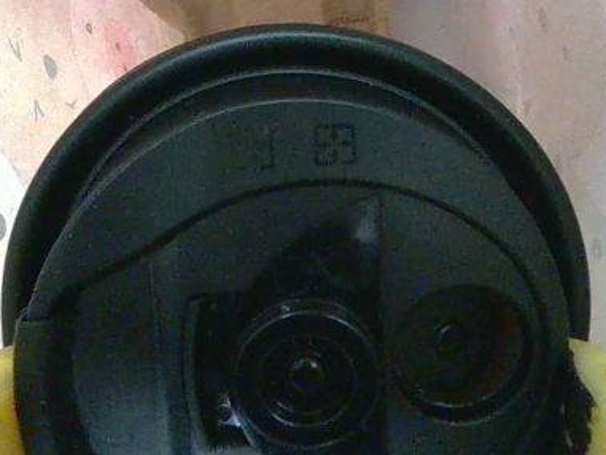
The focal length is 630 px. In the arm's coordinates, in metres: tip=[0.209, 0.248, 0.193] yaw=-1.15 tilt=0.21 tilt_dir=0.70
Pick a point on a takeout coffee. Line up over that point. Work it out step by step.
Takeout coffee: pixel (295, 299)
Going straight down, the gripper lands at: (296, 377)
Error right in the picture ≈ 0.000 m
Error up in the picture ≈ 0.020 m
Picture right, in the arm's axes = (cos(yaw), sin(yaw)) = (cos(-1.15), sin(-1.15)) = (0.408, -0.913)
Picture up, in the arm's axes = (-sin(yaw), cos(yaw)) = (0.913, 0.408)
Move = error right · picture right + error up · picture up = 0.000 · (0.408, -0.913) + 0.020 · (0.913, 0.408) = (0.018, 0.008) m
Goal = tip + move = (0.209, 0.248) + (0.018, 0.008) = (0.227, 0.256) m
Length of the move = √(0.018² + 0.008²) = 0.01970 m
Already lined up (within 0.02 m)? 0.01970 < 0.02, so yes
